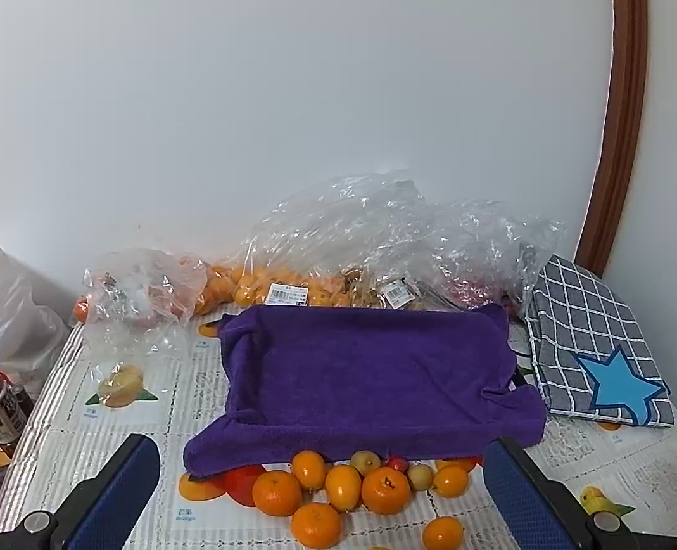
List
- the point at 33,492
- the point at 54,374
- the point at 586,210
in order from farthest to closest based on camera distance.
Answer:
the point at 586,210 → the point at 54,374 → the point at 33,492

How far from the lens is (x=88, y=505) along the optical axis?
2.43 inches

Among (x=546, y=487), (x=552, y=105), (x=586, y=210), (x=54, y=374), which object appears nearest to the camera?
(x=546, y=487)

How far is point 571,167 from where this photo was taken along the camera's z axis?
672 mm

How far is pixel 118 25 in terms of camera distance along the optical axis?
0.433 m

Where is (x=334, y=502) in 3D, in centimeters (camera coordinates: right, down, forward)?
(-0.2, 18.8, 28.6)

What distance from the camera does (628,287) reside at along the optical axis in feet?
2.123

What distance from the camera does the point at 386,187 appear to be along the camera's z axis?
622 millimetres

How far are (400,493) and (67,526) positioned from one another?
0.284 m

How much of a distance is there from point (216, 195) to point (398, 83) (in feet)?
1.099

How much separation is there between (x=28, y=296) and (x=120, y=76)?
366 mm

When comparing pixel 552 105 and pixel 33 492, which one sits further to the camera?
pixel 552 105

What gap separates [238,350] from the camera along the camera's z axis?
0.423 m

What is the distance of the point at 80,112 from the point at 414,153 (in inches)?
21.40

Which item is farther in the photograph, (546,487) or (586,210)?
(586,210)

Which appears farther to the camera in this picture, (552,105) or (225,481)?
(552,105)

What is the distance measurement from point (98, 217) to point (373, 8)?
550 mm

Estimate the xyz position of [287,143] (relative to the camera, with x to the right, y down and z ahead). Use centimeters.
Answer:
(-7.6, -20.4, 57.4)

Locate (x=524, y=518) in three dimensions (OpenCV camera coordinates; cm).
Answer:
(4.8, 5.9, 7.6)

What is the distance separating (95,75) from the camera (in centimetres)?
46.0

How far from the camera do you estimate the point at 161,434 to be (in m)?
0.341

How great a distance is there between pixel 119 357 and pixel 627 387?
67.6cm

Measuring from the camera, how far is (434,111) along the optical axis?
1.934 feet
